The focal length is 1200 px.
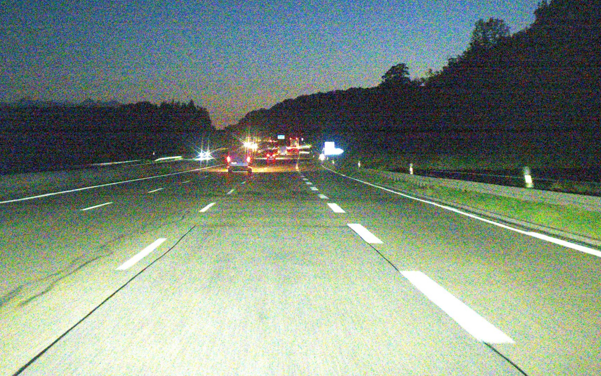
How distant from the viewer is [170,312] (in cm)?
1214

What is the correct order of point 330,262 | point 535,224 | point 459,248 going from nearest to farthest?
point 330,262
point 459,248
point 535,224

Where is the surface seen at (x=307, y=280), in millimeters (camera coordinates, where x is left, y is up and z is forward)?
(-90, -1170, 15342)

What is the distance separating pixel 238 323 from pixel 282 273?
195 inches

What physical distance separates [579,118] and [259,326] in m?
64.8

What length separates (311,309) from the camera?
12.5 m

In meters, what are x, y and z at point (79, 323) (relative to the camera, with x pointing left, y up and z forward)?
(2.07, -1.26, 11.23)

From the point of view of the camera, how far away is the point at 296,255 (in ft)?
63.0

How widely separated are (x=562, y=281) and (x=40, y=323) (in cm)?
731

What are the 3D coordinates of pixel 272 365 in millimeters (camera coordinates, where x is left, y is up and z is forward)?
(211, -1329, 9075)

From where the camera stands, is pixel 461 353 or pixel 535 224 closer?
pixel 461 353

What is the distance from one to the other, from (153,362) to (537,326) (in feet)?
13.3

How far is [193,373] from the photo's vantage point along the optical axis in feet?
28.8

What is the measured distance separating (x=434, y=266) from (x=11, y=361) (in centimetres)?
940

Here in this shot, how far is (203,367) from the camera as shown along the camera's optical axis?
29.2 ft

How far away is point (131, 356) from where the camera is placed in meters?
9.46

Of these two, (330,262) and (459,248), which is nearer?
(330,262)

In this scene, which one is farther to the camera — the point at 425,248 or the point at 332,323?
the point at 425,248

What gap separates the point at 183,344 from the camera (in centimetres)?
1003

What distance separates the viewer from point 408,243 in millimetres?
22297

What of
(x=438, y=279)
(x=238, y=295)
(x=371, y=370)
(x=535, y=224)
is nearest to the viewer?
(x=371, y=370)

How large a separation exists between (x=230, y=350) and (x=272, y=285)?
4.96m

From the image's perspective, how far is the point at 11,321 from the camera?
1138 centimetres
